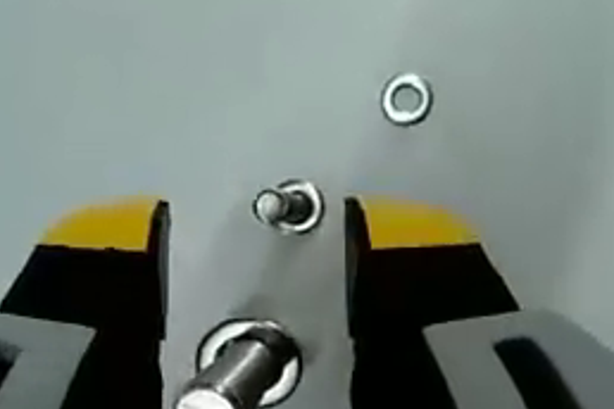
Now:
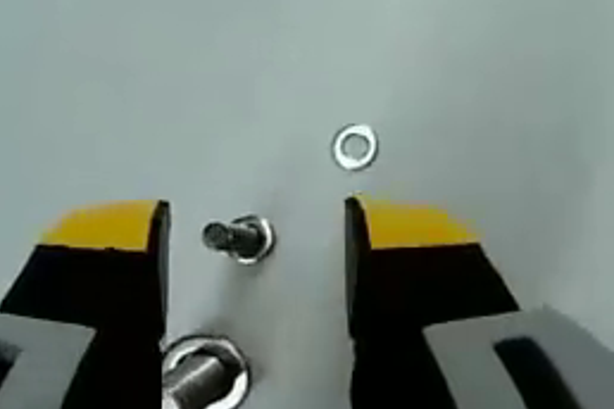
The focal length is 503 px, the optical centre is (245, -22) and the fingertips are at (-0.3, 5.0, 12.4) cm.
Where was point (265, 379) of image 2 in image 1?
[315, 361]
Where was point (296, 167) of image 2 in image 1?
[329, 129]
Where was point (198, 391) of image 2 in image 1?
[249, 379]
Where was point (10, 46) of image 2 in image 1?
[13, 11]
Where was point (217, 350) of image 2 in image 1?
[263, 333]
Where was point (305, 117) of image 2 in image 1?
[328, 80]
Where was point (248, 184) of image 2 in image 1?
[273, 154]
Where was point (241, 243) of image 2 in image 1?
[288, 211]
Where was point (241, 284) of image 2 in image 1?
[284, 259]
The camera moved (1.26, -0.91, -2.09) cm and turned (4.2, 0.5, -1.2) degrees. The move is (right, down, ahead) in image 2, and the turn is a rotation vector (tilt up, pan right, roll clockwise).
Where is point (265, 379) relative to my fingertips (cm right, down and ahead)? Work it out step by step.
In image 1: (315, 361)
Lens distortion: too large to triangulate
Depth by eye ≈ 15.5 cm
Right of the camera ≈ 0.8 cm
Down from the camera ≈ 16.2 cm
Offset = (right, down, depth) - fingertips = (0.8, 16.2, 15.5) - (-0.3, 5.0, 12.4) = (1.1, 11.2, 3.1) cm
Between the fingers? no
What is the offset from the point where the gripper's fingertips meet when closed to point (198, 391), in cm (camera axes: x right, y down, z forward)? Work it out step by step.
In image 1: (249, 379)
Lens distortion: too large to triangulate
Depth by eye ≈ 13.3 cm
Right of the camera ≈ -1.7 cm
Down from the camera ≈ 14.6 cm
Offset = (right, down, depth) - fingertips = (-1.7, 14.6, 13.3) - (-0.3, 5.0, 12.4) = (-1.4, 9.6, 0.9) cm
Between the fingers? no
